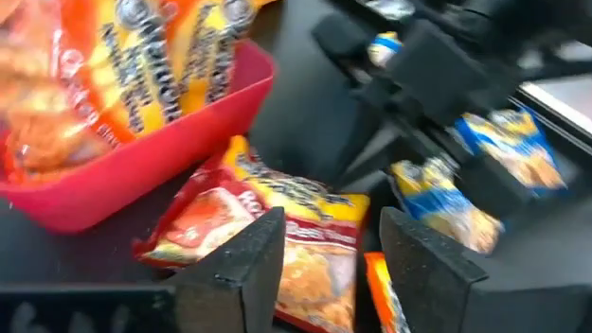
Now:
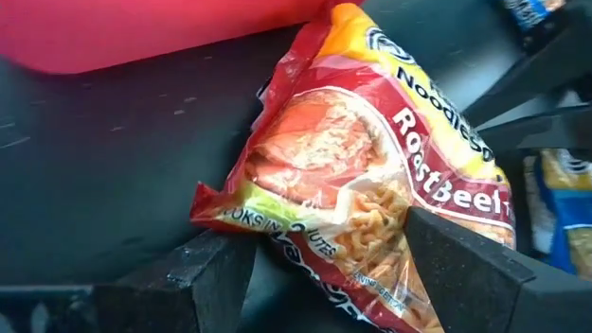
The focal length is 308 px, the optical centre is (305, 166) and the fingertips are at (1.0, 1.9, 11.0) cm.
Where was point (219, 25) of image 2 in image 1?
[159, 173]
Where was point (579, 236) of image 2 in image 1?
[423, 221]
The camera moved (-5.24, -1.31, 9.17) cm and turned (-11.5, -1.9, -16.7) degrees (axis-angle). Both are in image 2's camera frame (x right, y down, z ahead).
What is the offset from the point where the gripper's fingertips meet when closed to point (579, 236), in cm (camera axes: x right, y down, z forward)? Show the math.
Match in image 1: (423, 221)
Lens distortion: small
Without the rotation = (423, 221) rotated by (11.5, 1.9, 16.7) degrees = (420, 192)
Disparity in x = 420 − 579 = -159 px
Pixels from centre = 420 − 305 = 115 px
Depth = (focal length × move right − pixels from centre × move ahead) ÷ disparity = (308 × (-5.24) − 115 × 9.17) ÷ (-159) = (-1613.92 − 1054.55) ÷ (-159) = -2668.47 ÷ (-159) = 16.8 cm
Right of the camera = (x − centre x) × depth ÷ focal length = (579 − 305) × 16.8 ÷ 308 = 14.9 cm
Down from the camera = (y − centre y) × depth ÷ focal length = (236 − 166) × 16.8 ÷ 308 = 3.8 cm
From the fingertips = (right, down, depth) − fingertips = (14.9, 3.8, 16.8) − (1.0, 1.9, 11.0) = (13.9, 1.9, 5.8) cm
Between the fingers? no
